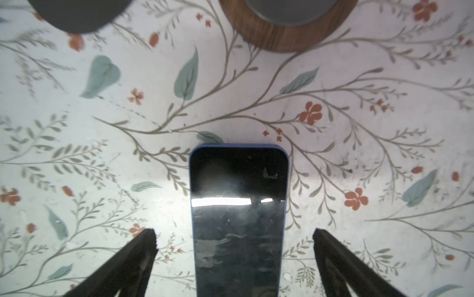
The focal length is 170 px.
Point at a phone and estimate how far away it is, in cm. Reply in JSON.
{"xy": [238, 218], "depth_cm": 12.8}
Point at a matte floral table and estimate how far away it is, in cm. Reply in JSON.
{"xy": [77, 154], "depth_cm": 12.6}
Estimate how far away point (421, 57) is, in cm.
11.3
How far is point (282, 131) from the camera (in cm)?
12.3
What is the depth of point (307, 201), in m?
0.135
